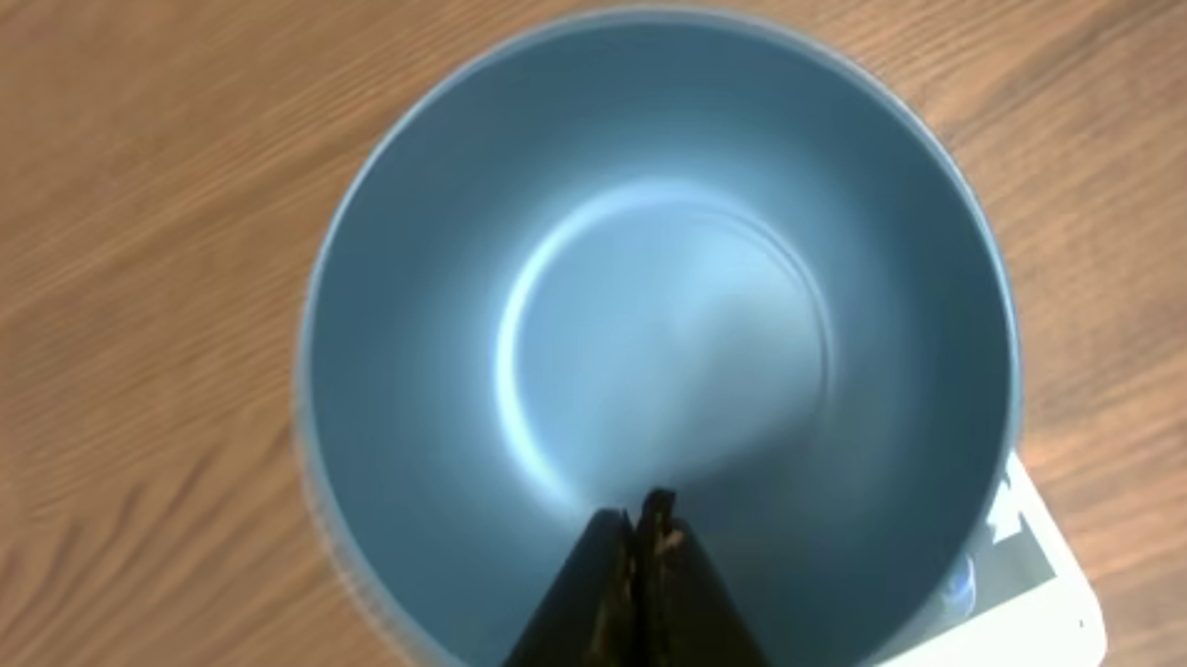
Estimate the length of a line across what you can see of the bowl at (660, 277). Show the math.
Actual size ~ 16.5 cm
Edges: (302, 335), (1018, 360)
Size in the image = sqrt((1018 - 302)**2 + (360 - 335)**2) = 716 px
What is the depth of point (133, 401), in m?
0.321
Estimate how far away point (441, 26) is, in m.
0.318
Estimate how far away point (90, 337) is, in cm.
32.7
